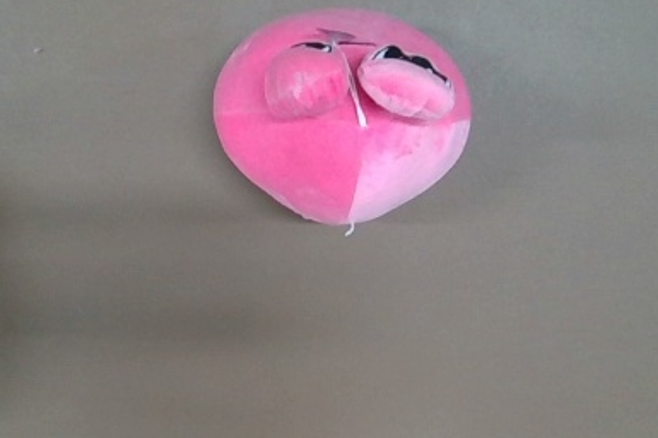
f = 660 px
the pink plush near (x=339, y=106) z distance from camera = 40.2 cm.
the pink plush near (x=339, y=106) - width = 15.6 cm.
